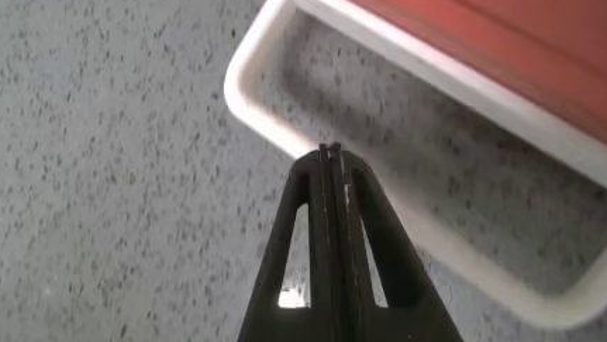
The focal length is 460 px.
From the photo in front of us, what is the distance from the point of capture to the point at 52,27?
25.7 centimetres

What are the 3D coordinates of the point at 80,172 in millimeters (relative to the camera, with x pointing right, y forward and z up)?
(-122, 246, -1)

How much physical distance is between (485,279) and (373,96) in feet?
0.30

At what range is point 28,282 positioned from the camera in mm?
254

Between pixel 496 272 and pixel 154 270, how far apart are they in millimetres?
162

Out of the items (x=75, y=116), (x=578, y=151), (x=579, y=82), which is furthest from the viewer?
(x=75, y=116)

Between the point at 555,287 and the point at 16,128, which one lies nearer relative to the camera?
the point at 555,287

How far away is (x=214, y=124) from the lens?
8.80 inches

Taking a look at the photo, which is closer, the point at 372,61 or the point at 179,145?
the point at 372,61

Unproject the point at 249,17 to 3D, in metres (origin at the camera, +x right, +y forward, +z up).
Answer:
(-0.026, 0.220, 0.073)

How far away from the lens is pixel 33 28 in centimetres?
26.2

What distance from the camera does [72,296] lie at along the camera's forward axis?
0.24m

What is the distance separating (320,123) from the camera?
208 millimetres

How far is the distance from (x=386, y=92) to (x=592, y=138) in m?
0.09

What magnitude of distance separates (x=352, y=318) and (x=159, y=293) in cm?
17.5

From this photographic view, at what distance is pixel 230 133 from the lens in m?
0.22

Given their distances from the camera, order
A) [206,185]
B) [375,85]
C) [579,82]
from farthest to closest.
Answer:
[206,185] → [375,85] → [579,82]

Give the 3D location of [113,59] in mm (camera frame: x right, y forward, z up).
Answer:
(-102, 243, 60)

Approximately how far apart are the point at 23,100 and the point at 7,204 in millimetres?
62

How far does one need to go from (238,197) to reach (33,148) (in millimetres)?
133

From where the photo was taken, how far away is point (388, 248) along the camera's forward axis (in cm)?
9.8

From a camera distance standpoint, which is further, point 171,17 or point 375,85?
point 171,17

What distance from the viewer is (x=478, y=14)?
0.377 feet
